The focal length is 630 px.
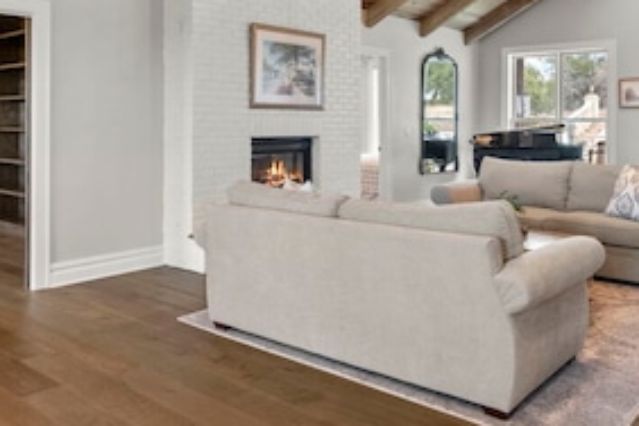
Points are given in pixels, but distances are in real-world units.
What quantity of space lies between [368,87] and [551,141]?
8.51 feet

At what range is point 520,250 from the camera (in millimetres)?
2789

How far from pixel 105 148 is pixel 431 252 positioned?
3498 mm

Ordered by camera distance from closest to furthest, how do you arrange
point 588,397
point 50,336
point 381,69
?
point 588,397 → point 50,336 → point 381,69

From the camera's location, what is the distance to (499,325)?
2642 millimetres

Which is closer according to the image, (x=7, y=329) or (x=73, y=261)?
(x=7, y=329)

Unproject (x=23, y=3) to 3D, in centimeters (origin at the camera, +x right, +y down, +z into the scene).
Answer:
(-217, -158, 469)

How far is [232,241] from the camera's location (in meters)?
3.76

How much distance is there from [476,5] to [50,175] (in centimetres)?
585

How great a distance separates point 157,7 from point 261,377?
3634mm

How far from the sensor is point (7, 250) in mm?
6442

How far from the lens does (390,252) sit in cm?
294

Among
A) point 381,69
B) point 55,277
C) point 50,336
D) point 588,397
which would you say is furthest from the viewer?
point 381,69

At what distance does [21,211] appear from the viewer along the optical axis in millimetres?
7295

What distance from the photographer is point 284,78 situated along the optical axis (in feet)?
19.6

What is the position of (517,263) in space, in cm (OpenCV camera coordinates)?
(85, 21, 265)

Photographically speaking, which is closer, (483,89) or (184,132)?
(184,132)

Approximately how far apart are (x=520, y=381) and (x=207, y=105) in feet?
11.8

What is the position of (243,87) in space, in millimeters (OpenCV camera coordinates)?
(-665, -1159, 5622)

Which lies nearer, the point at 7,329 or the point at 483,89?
the point at 7,329

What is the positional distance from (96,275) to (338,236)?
2.91m

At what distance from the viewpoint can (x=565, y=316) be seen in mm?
2997

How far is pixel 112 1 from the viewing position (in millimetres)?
5218
